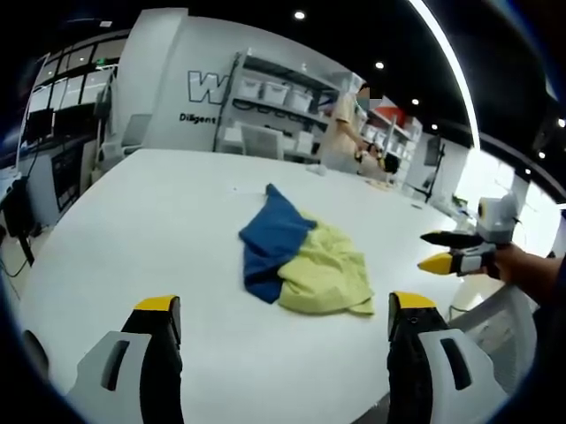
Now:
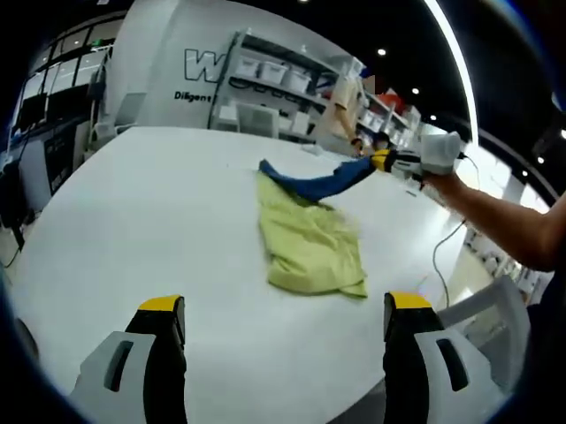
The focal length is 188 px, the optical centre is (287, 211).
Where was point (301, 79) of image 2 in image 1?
[303, 98]
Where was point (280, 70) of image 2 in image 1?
[282, 90]
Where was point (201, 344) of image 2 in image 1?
[212, 363]
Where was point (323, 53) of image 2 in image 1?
[323, 71]
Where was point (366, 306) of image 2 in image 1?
[374, 322]
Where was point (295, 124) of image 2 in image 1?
[300, 143]
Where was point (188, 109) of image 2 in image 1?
[194, 131]
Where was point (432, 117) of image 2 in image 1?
[434, 127]
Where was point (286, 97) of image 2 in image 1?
[290, 117]
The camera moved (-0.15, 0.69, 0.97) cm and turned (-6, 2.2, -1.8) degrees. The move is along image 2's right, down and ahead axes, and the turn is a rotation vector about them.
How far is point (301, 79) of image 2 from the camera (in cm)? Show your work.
In image 1: (303, 98)
Lens distortion: too large to triangulate
Estimated depth ≈ 193.4 cm
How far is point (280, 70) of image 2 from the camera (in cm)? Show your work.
In image 1: (282, 90)
Lens distortion: too large to triangulate
Estimated depth ≈ 174.2 cm
